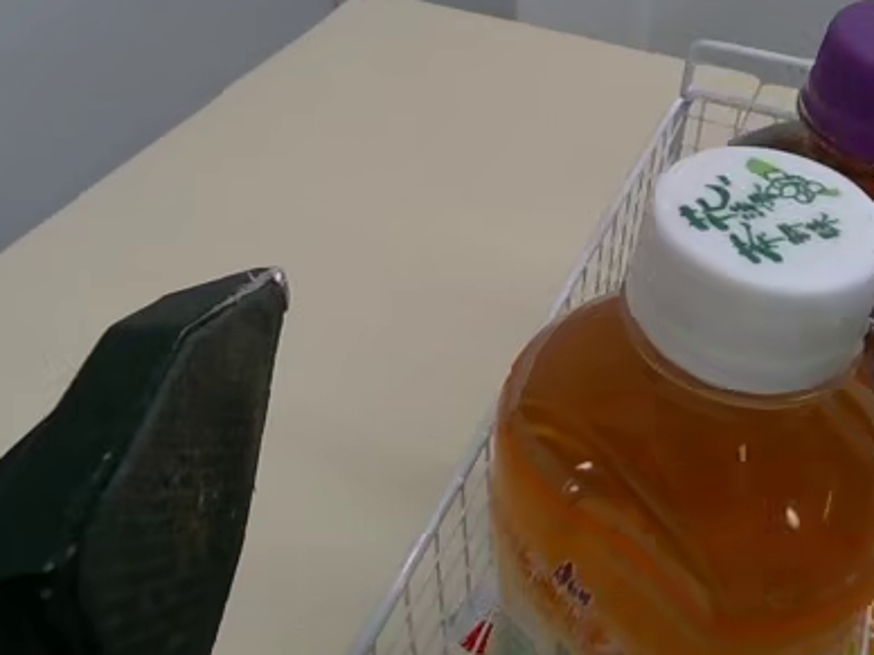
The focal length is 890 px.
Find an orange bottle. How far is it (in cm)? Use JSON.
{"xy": [703, 485], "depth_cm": 11.3}
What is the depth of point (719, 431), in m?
0.113
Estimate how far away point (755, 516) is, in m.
0.113
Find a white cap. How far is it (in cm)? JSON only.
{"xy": [760, 264], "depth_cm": 10.0}
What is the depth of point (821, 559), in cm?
11.4
